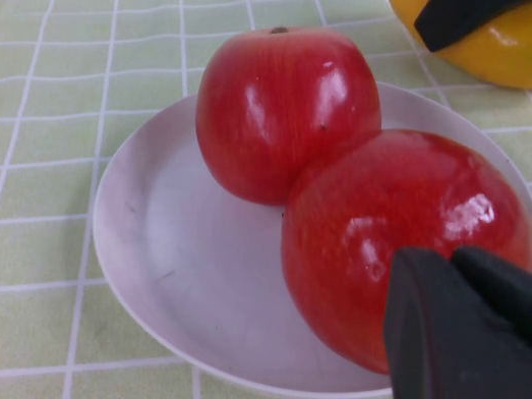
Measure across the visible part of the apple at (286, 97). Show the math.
Real size ~ 7.8 cm
Endpoints: (205, 161), (354, 44)
Size in pixels = sqrt((354 - 205)**2 + (161 - 44)**2) = 189 px
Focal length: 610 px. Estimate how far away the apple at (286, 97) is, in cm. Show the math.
Distance = focal length * real size / size in pixels = 610 * 7.8 / 189 = 25.2 cm
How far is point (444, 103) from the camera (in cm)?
34.2
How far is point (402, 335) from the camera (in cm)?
10.3
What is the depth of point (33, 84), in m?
0.38
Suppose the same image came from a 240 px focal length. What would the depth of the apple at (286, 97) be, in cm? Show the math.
Distance = focal length * real size / size in pixels = 240 * 7.8 / 189 = 9.9 cm
